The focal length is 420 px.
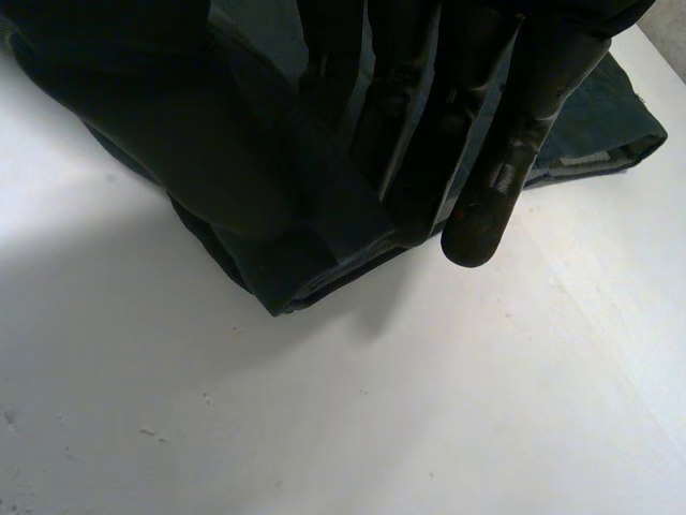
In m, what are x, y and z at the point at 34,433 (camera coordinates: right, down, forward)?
(-0.074, 0.044, 0.102)

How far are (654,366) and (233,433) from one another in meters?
0.232

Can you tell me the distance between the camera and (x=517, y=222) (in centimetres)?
22.8

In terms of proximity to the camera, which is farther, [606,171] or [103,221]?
[606,171]

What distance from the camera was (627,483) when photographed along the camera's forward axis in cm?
18.4

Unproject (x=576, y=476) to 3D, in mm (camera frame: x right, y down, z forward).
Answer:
(98, 92, 173)

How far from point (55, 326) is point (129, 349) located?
0.020 meters

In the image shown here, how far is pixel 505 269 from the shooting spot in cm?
20.6

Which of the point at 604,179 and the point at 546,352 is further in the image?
the point at 604,179

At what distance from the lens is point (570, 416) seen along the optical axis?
0.185 meters

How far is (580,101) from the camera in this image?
280mm

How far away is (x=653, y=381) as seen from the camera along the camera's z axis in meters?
0.224

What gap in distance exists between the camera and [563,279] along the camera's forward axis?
0.224 m

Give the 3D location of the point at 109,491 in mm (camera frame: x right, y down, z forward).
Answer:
(-57, 59, 104)

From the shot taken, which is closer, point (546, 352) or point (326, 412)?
point (326, 412)

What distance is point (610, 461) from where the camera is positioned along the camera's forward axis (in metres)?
0.185

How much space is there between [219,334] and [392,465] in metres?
0.071

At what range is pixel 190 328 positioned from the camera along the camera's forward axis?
0.418 feet

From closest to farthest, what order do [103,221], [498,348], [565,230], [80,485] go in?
1. [80,485]
2. [103,221]
3. [498,348]
4. [565,230]

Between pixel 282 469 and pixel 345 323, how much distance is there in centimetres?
5.2

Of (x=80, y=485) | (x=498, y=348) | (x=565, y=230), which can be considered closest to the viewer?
(x=80, y=485)

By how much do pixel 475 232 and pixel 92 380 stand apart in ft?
0.363
